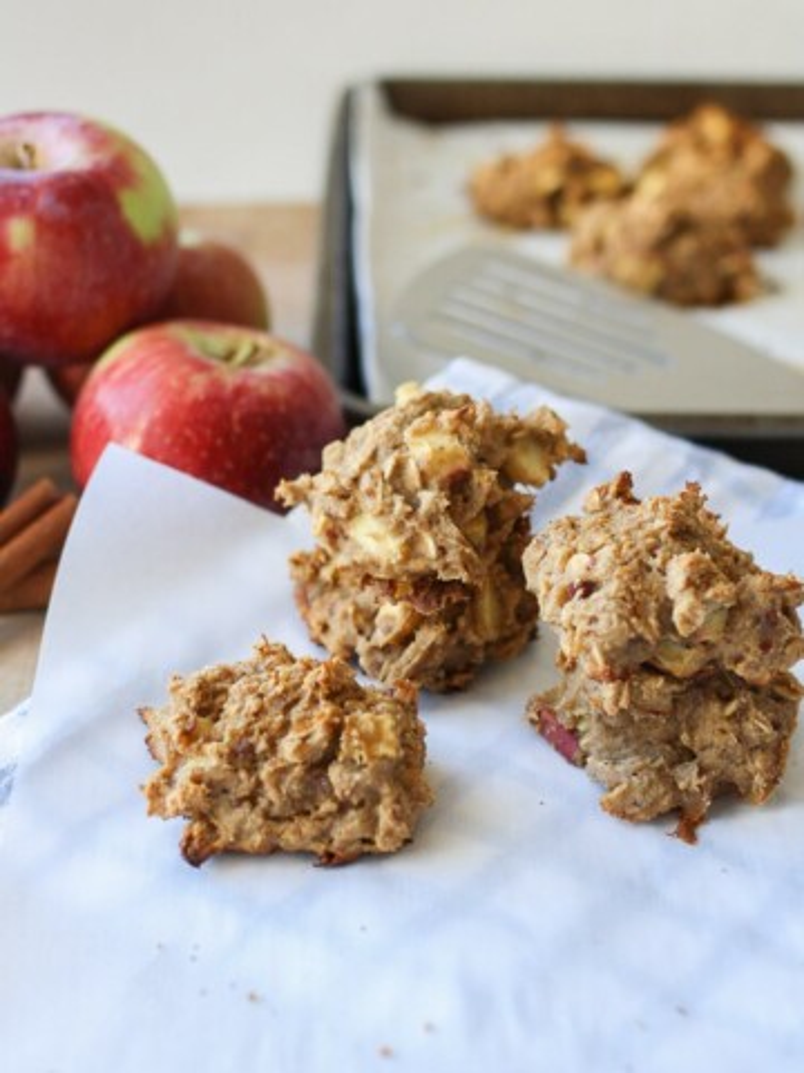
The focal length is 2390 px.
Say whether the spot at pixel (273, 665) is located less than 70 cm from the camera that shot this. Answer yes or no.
yes

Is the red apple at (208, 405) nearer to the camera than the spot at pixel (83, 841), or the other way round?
Of the spot at pixel (83, 841) and the red apple at (208, 405), the shallower in depth is the spot at pixel (83, 841).

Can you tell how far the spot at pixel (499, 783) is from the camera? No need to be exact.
The spot at pixel (499, 783) appears at a camera distance of 57 cm.

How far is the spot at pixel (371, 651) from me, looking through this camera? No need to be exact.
In this image, the depth of the spot at pixel (371, 651) is roughly 60 cm.

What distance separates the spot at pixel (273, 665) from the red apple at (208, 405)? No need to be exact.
The red apple at (208, 405) lies at a distance from the spot at pixel (273, 665) of about 12 cm.

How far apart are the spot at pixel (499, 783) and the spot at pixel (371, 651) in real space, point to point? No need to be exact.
The real-world distance between the spot at pixel (499, 783) and the spot at pixel (371, 651) is approximately 5 cm.

